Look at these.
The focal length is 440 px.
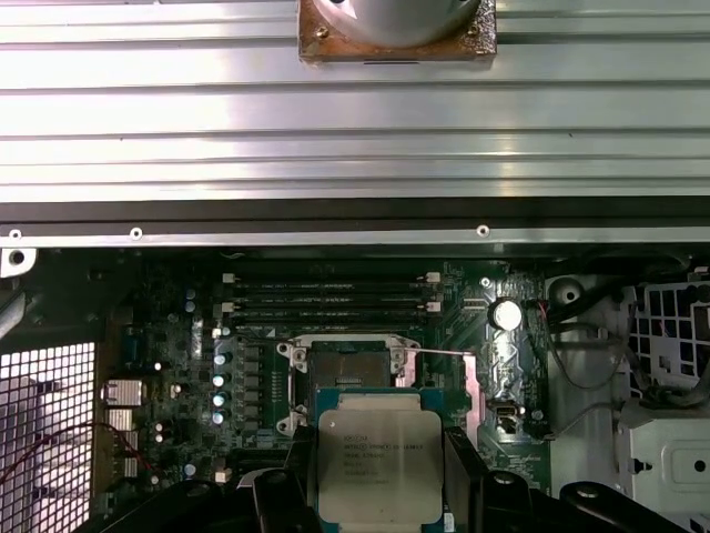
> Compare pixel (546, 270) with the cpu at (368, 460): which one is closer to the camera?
the cpu at (368, 460)
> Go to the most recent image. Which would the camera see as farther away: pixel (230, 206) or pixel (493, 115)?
pixel (493, 115)
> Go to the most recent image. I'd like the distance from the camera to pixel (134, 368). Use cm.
around 31.1 cm
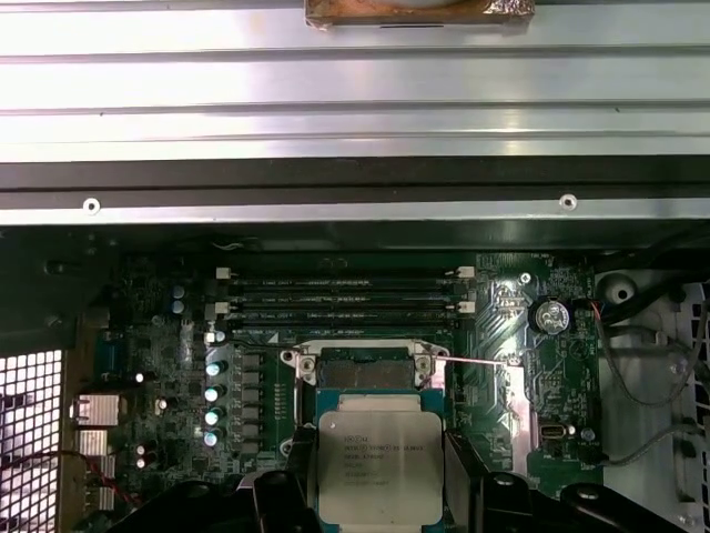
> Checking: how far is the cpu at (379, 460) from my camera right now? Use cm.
around 14.7 cm
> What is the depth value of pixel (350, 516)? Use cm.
around 14.6 cm
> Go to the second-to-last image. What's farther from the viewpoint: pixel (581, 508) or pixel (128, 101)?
pixel (128, 101)
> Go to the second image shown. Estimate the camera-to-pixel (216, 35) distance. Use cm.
around 30.8 cm
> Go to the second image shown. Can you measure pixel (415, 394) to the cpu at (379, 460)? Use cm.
around 2.5 cm
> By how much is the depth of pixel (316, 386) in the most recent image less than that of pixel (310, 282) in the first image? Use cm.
5.4 cm
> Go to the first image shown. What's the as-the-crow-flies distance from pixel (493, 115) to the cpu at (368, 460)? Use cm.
around 29.4 cm
